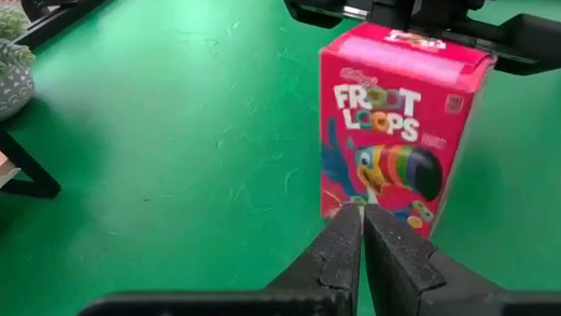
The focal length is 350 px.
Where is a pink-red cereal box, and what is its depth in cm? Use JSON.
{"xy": [402, 78], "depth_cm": 14.4}
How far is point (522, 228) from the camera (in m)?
0.24
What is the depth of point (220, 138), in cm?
30.8
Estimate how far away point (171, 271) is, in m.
0.22
